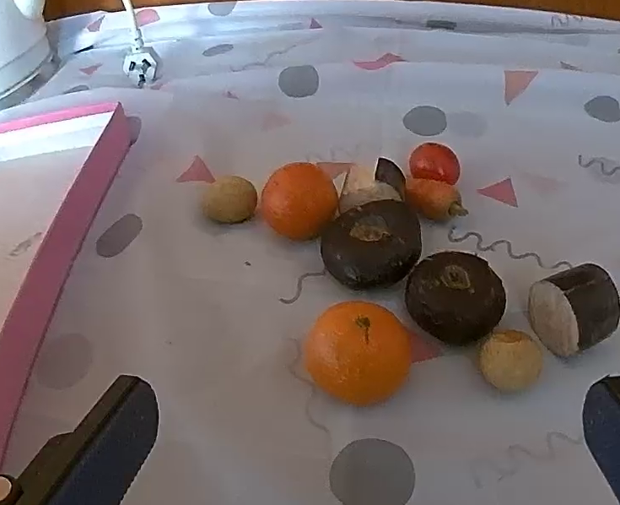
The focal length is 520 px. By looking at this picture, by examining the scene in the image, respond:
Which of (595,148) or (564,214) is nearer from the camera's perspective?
(564,214)

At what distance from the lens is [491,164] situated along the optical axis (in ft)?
1.02

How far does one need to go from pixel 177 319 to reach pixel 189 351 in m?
0.02

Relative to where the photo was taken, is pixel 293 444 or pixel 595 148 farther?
pixel 595 148

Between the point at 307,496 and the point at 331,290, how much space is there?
0.10m

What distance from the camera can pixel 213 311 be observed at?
241 mm

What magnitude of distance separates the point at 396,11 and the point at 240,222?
310 millimetres

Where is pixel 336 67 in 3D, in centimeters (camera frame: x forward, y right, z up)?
(37.0, 1.8, 13.8)

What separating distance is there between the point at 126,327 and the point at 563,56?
413 millimetres

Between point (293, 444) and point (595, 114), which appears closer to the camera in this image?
point (293, 444)

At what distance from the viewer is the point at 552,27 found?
16.91 inches

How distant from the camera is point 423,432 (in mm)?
187

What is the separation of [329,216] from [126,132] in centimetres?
17.6

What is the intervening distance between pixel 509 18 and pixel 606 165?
0.727ft

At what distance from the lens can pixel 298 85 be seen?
378mm

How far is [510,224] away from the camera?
271 mm

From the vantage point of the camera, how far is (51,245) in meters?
0.24

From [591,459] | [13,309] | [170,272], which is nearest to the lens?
[591,459]

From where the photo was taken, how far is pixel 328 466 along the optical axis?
0.18 m

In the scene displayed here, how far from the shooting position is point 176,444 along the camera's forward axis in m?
0.19

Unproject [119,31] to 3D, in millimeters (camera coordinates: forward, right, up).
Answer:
(501, -213, 234)

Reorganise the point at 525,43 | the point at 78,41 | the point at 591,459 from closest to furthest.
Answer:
the point at 591,459 < the point at 525,43 < the point at 78,41

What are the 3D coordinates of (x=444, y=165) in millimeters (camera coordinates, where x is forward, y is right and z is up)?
(285, 76, 49)
